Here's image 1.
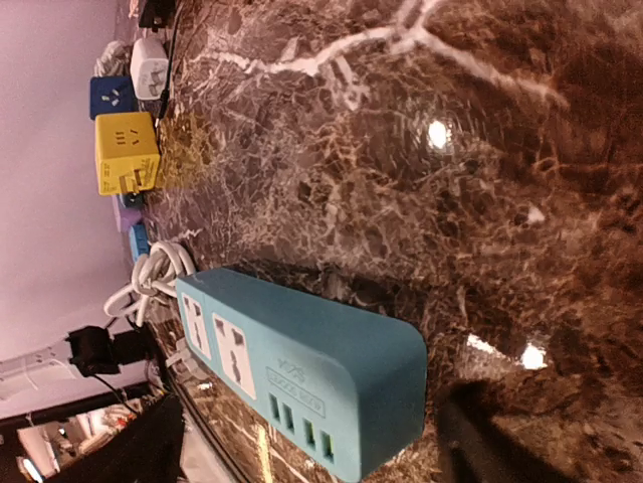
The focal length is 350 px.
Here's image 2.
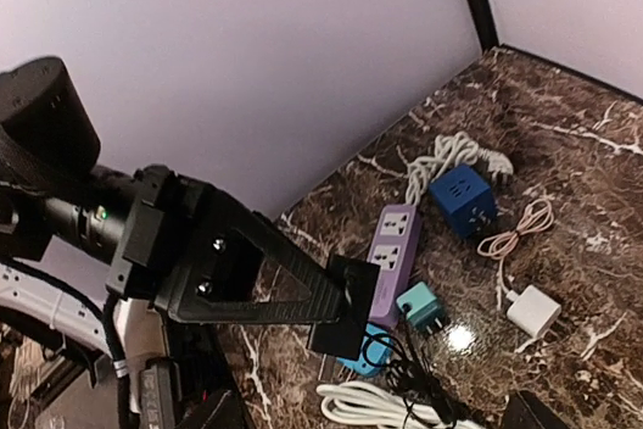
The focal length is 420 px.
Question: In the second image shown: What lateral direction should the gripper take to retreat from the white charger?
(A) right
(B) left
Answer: (B)

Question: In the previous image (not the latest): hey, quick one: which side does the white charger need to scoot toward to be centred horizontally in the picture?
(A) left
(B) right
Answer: (B)

